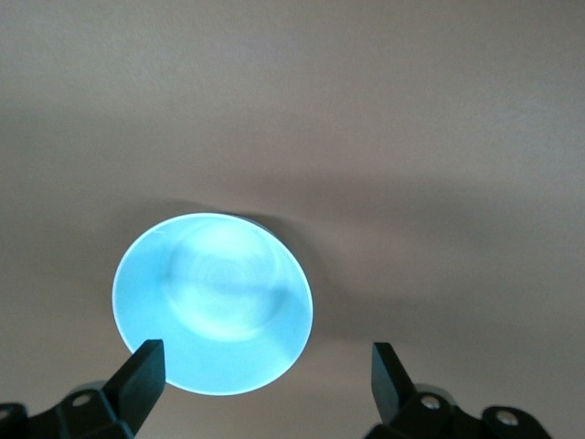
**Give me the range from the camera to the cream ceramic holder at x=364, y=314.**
There isn't a cream ceramic holder in this view.

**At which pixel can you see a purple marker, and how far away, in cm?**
I can't find the purple marker in this picture.

